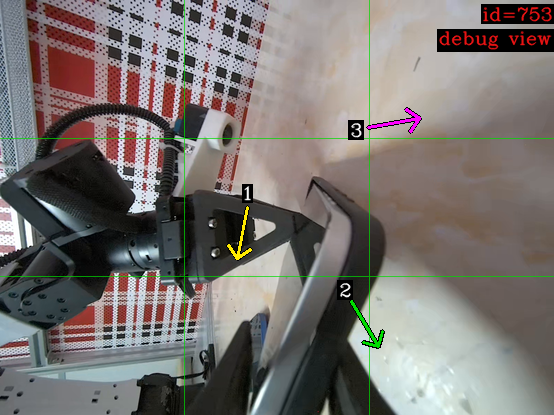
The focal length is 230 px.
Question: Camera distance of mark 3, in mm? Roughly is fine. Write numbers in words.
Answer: One hundred twenty millimetres

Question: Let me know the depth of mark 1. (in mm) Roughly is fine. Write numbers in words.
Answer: One hundred seventy-nine millimetres

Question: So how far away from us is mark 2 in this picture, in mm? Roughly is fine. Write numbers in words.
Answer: One hundred thirty millimetres

